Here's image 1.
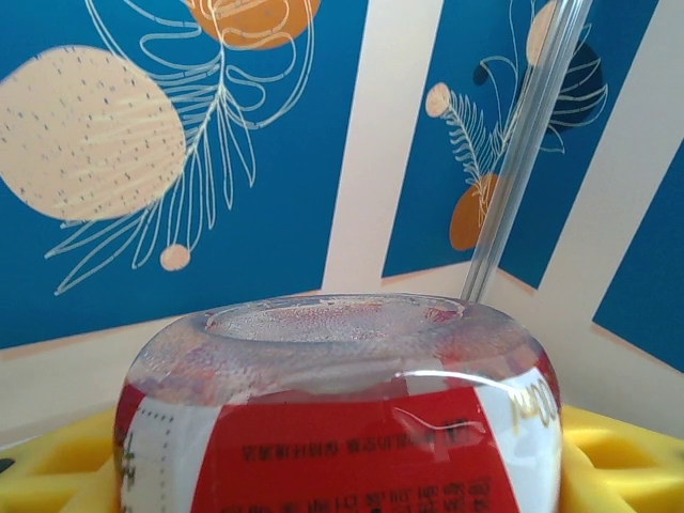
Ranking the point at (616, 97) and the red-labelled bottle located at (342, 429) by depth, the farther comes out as the point at (616, 97).
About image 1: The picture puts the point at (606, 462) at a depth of 2.8 in.
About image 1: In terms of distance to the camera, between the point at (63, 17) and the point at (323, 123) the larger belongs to the point at (323, 123).
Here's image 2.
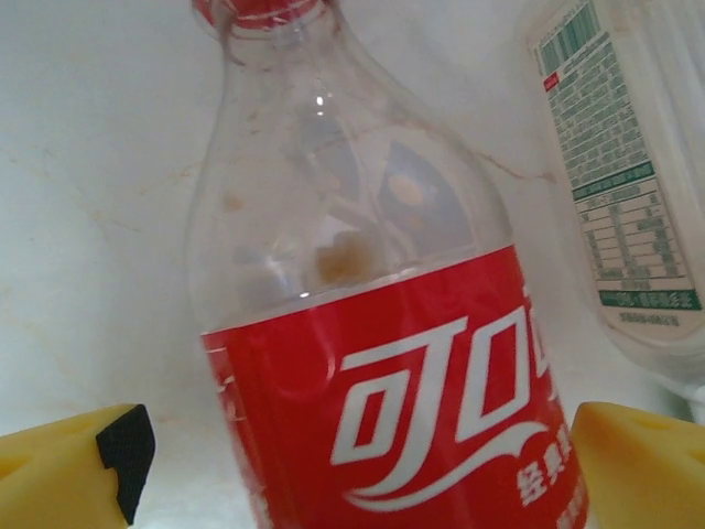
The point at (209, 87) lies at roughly 4.7 in from the camera.
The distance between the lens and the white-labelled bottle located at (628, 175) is 3.8 in.
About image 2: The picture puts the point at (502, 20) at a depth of 5.0 in.
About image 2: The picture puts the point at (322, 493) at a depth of 2.3 in.
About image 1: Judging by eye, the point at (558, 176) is 29.9 in from the camera.
